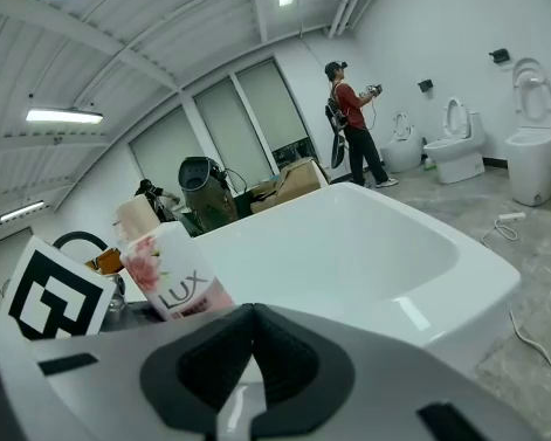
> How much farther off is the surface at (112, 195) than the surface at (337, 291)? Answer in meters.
2.44 m
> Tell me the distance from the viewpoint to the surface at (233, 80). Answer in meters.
2.67 m
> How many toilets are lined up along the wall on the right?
There are three toilets along the wall.
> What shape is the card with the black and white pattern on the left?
The patterned card is square.
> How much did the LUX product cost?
The photo doesn't show a price, so I can't tell what it cost.
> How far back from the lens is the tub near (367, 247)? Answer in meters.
0.55 m
